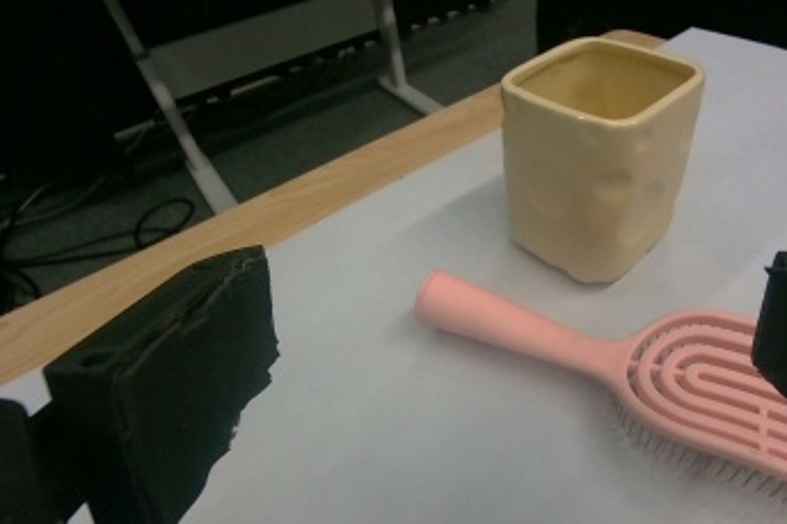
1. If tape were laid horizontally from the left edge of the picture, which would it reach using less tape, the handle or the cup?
the handle
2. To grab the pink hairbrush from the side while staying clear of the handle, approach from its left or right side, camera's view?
right
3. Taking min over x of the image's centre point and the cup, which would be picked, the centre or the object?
the centre
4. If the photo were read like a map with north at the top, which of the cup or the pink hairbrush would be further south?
the pink hairbrush
